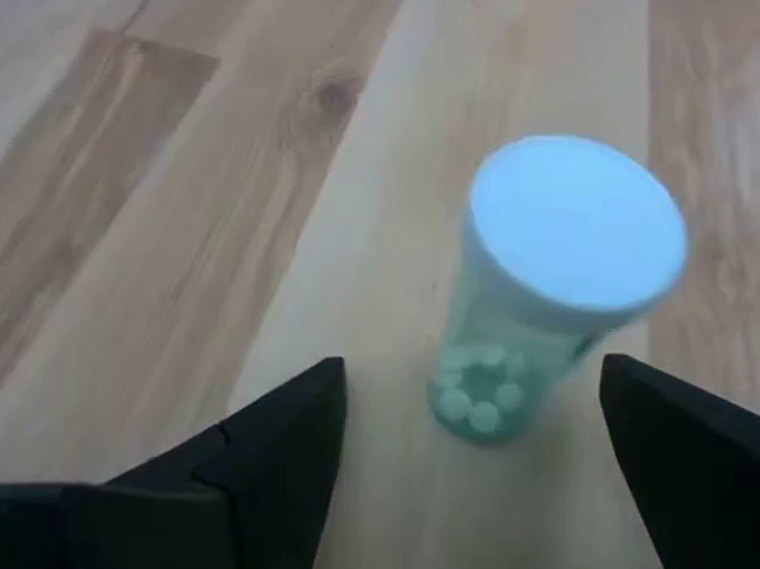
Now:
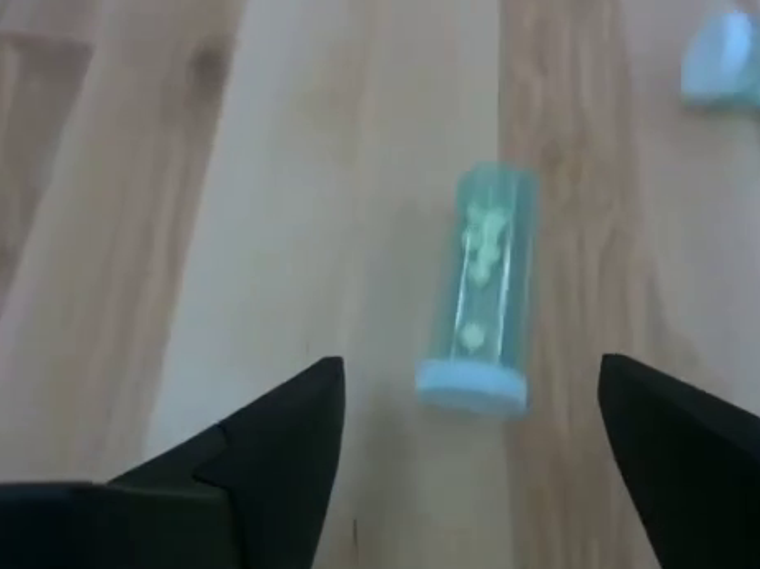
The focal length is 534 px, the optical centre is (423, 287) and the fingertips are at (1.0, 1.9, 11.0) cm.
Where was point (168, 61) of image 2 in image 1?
[294, 85]
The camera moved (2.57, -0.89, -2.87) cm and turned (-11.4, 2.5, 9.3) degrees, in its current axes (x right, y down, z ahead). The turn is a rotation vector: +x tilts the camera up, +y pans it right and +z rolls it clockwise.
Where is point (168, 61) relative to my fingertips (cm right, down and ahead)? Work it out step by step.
In image 1: (294, 85)
Lens distortion: small
Corrected for the turn = (294, 85) rotated by (11.4, -2.5, -9.3) degrees = (211, -22)
Disparity in y = -22 - 61 = -83 px
Pixels from centre = -22 - 287 = -309 px
Depth = (focal length * move down - pixels from centre * move ahead) / disparity = (534 * (-0.89) - (-309) * (-2.87)) / (-83) = (-475.26 - 886.83) / (-83) = -1362.09 / (-83) = 16.4 cm
Right of the camera = (x - centre x) * depth / focal length = (168 - 423) * 16.4 / 534 = -7.8 cm
Down from the camera = (y - centre y) * depth / focal length = (61 - 287) * 16.4 / 534 = -6.9 cm
From the fingertips = (right, down, depth) - fingertips = (-7.8, -6.9, 16.4) - (1.0, 1.9, 11.0) = (-8.8, -8.8, 5.4) cm
Would closing now pinch that exact spot? no
